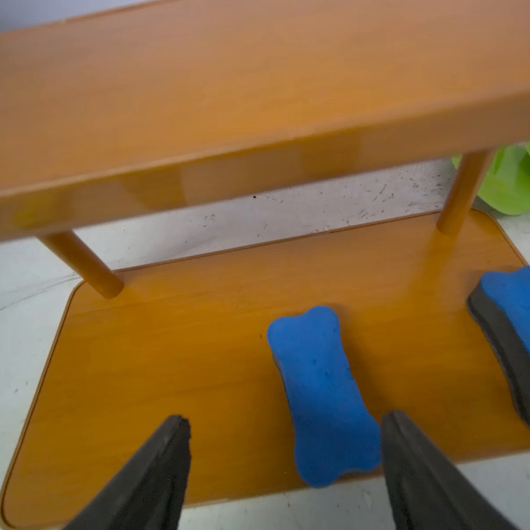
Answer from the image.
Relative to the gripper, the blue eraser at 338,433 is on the right.
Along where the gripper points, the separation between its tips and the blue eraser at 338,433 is 0.02 m.
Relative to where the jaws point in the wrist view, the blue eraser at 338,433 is 0.03 m down.
